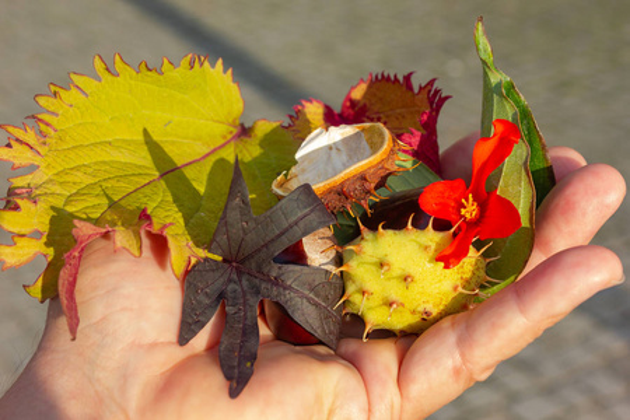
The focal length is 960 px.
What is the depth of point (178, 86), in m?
0.36
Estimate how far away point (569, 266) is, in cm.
29.7
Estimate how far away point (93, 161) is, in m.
0.34
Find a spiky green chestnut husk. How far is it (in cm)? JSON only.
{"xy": [406, 279], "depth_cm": 30.4}
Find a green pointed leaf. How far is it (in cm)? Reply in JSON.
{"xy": [514, 112], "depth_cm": 32.2}
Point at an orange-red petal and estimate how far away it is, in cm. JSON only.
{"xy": [492, 154], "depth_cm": 31.4}
